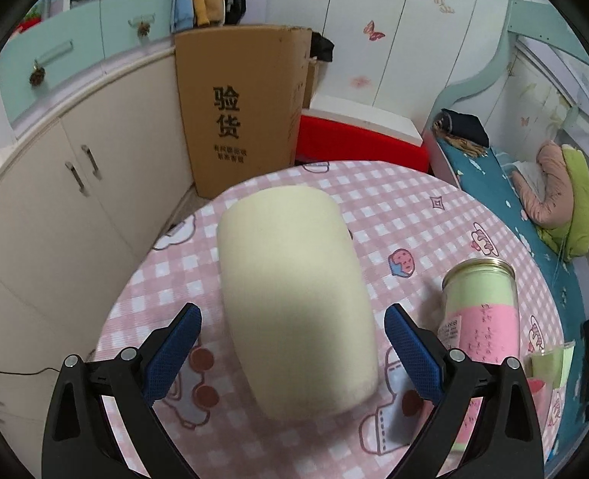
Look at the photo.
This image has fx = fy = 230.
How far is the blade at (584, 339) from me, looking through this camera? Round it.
The camera can't see the blade from here.
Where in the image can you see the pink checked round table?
(425, 208)
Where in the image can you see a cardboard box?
(239, 106)
